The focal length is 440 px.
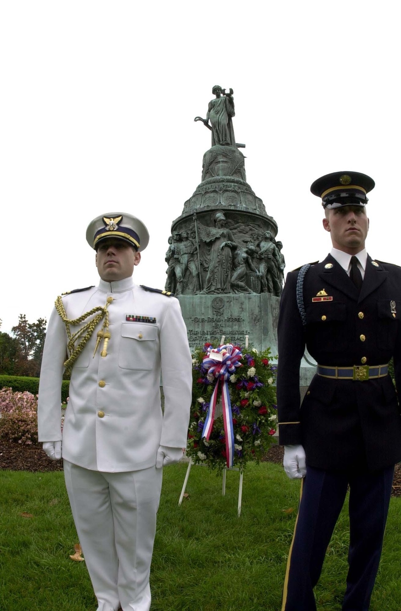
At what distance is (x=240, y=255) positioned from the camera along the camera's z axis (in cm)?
1239

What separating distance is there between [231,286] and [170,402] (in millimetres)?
9647

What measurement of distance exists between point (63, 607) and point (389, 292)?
2.87m

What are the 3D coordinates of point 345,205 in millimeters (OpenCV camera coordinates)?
(828, -575, 2527)

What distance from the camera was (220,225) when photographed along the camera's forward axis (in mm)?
12656

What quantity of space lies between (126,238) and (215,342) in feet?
9.94

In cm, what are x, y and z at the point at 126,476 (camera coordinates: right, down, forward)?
(-42, 97, 251)

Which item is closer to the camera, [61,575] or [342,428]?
[342,428]

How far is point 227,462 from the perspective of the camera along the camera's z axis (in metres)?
4.50

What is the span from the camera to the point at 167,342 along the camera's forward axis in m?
2.69

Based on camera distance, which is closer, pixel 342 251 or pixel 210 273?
pixel 342 251

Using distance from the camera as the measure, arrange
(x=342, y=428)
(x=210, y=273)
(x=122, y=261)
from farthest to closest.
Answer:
1. (x=210, y=273)
2. (x=122, y=261)
3. (x=342, y=428)

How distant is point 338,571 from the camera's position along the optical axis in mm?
3400

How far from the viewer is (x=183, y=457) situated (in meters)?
7.19

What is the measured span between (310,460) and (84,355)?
144 cm

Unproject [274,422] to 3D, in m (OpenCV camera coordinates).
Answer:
(0.84, 1.33, 5.01)

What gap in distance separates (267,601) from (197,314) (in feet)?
27.8

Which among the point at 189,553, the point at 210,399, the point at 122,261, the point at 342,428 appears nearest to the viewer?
the point at 342,428

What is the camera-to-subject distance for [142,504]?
2539 millimetres

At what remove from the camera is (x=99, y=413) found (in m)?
2.54

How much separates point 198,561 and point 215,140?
14.6 m

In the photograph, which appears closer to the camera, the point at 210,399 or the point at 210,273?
the point at 210,399

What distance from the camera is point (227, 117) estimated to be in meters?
15.8
